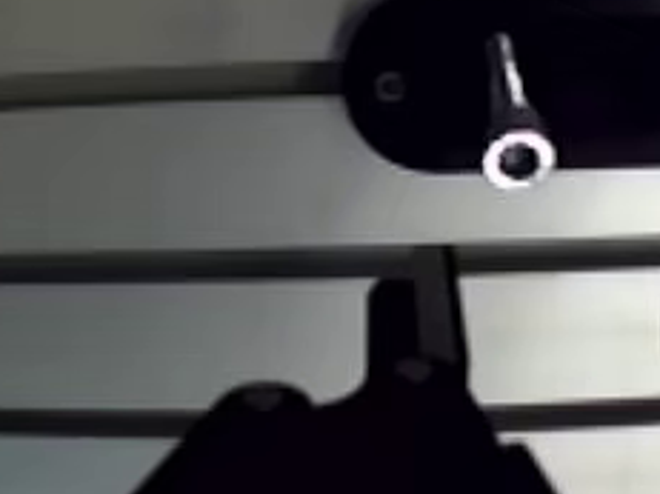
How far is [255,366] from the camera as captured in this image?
0.998 ft

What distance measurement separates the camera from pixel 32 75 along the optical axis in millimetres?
282

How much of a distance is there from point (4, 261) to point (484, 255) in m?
0.134

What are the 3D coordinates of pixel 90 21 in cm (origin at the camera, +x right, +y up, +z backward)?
(-6.1, 5.7, -26.9)

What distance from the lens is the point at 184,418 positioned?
1.040ft

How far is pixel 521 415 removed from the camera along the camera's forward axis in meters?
0.312

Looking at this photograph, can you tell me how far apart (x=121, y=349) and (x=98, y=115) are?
0.223 feet

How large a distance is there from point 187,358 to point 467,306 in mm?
79

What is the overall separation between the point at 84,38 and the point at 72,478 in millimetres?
135

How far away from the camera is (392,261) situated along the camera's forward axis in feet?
0.961

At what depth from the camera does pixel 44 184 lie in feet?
0.942

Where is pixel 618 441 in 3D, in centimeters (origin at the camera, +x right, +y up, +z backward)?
(8.3, -5.7, -30.8)

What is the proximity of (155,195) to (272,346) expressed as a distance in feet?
0.174

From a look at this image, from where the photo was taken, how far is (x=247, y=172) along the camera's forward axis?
0.928ft

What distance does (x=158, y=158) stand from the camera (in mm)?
283

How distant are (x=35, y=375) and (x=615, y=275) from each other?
0.166 meters

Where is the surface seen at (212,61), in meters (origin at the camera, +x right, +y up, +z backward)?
(-0.029, 0.046, -0.271)

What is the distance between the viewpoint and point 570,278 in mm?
289
